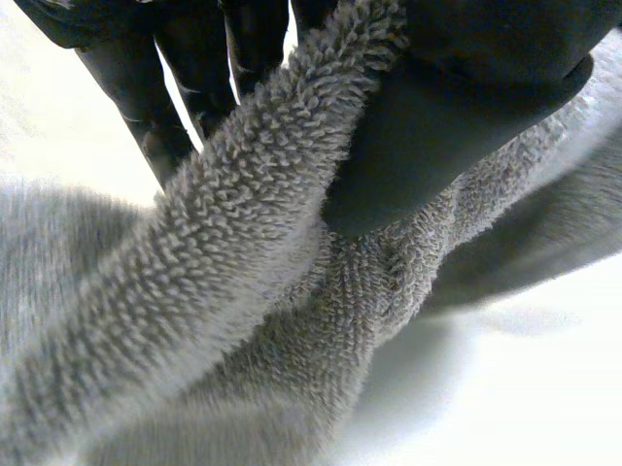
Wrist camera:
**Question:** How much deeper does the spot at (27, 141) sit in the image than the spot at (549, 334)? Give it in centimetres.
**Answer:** About 13.2 cm.

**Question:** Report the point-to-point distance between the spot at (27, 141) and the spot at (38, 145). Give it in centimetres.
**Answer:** About 1.5 cm.

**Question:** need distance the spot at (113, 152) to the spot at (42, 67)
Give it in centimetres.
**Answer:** About 15.2 cm.

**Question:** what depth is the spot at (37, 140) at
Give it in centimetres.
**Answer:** About 58.4 cm.

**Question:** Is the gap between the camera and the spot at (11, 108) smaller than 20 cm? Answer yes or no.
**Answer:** No.

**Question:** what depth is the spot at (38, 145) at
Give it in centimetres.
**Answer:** About 58.5 cm.

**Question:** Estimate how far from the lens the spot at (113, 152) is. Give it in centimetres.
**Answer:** About 62.1 cm.

